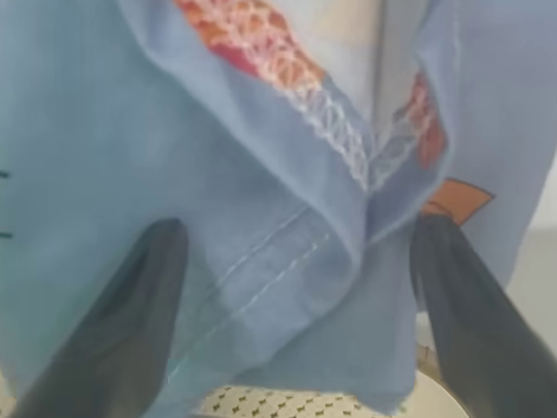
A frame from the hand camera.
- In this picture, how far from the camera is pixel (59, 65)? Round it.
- I'd say 3 inches.
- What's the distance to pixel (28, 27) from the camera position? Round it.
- Somewhere near 3 inches.
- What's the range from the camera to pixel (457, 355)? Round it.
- Its depth is about 3 inches.
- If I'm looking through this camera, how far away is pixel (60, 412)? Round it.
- Close to 3 inches.
